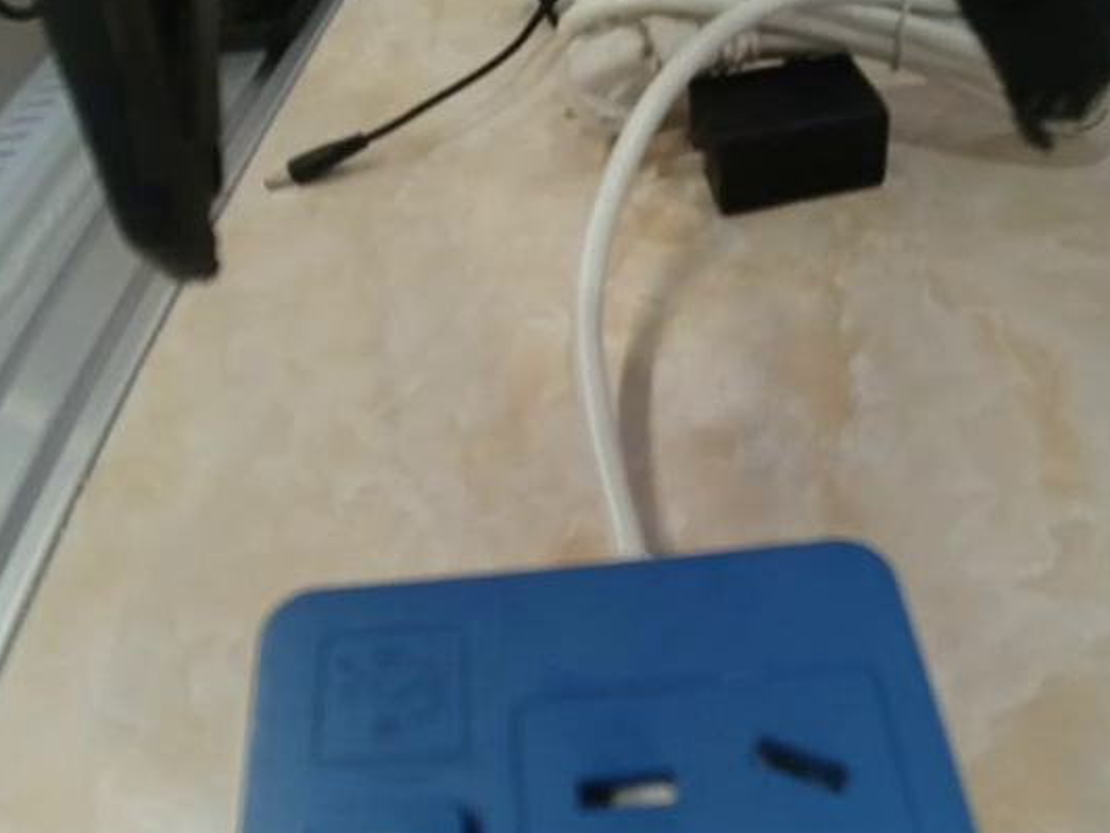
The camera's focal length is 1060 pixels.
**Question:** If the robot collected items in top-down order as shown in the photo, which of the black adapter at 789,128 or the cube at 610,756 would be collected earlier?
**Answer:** the black adapter

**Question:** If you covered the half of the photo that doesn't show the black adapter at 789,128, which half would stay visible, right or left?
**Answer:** right

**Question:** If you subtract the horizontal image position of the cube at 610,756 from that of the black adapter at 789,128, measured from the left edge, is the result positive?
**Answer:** yes

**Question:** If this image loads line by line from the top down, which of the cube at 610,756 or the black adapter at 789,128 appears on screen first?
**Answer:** the black adapter

